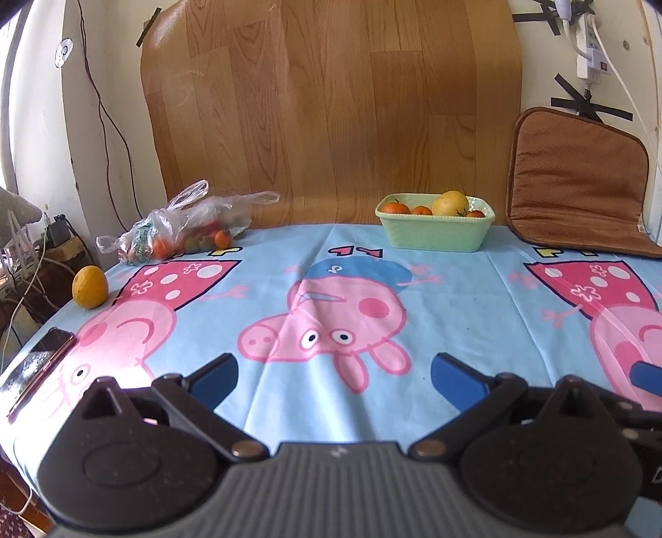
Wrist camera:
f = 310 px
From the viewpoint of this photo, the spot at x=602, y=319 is 234 millimeters away.
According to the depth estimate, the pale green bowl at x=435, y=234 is 399 millimeters from the camera.
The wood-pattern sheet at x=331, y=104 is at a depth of 479 millimeters.
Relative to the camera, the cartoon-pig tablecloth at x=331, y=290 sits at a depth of 341 millimeters.
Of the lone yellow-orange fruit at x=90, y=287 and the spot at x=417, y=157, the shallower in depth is the lone yellow-orange fruit at x=90, y=287.
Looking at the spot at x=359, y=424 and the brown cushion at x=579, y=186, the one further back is the brown cushion at x=579, y=186.
